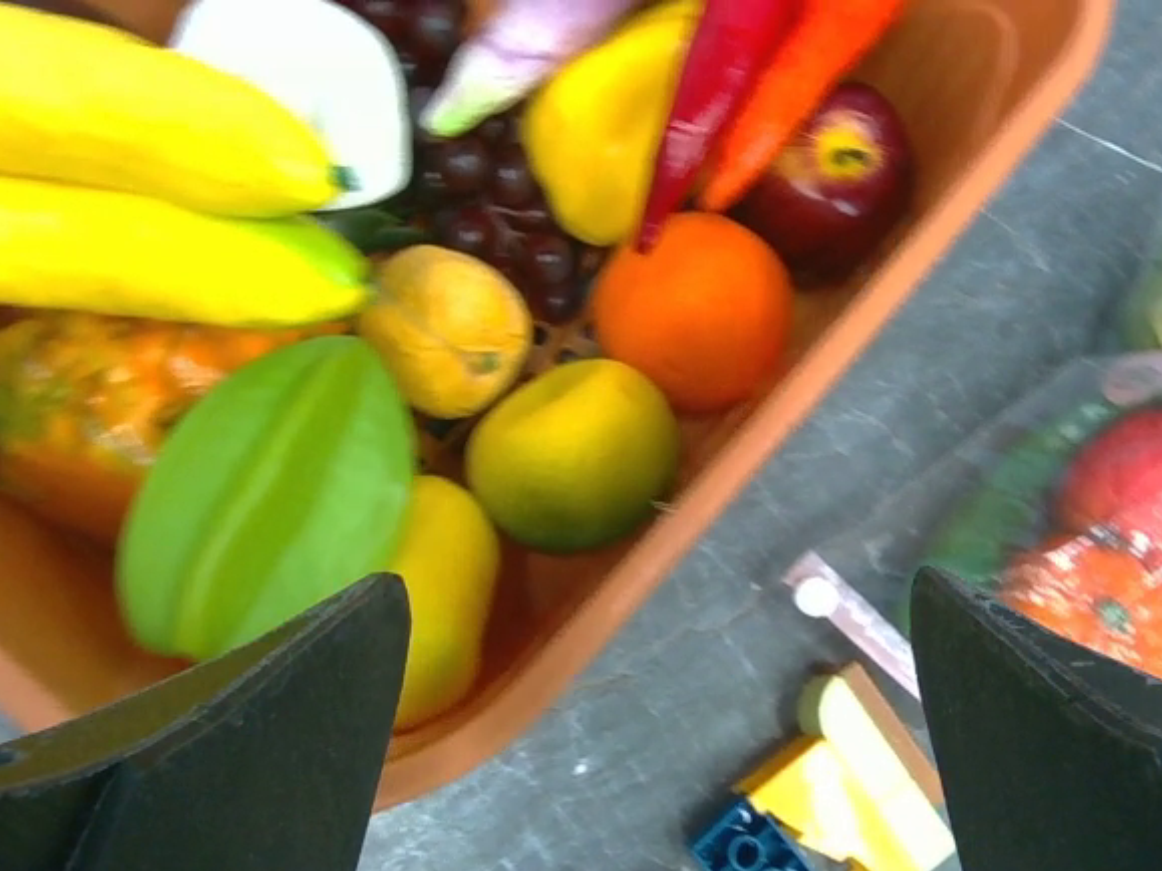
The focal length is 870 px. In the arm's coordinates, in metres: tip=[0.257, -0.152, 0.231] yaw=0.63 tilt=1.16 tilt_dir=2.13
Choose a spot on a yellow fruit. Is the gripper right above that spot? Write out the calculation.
Yellow fruit: at (444, 322)
Spot straight below the gripper: (624, 628)
Error right in the picture ≈ -0.054 m
Error up in the picture ≈ 0.112 m
Picture right, in the arm's axes = (cos(yaw), sin(yaw)) = (cos(0.63), sin(0.63)) = (0.808, 0.589)
Picture up, in the arm's axes = (-sin(yaw), cos(yaw)) = (-0.589, 0.808)
Move = error right * picture right + error up * picture up = -0.054 * (0.808, 0.589) + 0.112 * (-0.589, 0.808) = (-0.110, 0.059) m
Target = tip + move = (0.257, -0.152) + (-0.110, 0.059) = (0.147, -0.093) m
Distance to move = sqrt((-0.110)^2 + 0.059^2) = 0.125 m
Lined up (within 0.02 m)? 0.125 >= 0.02, so no
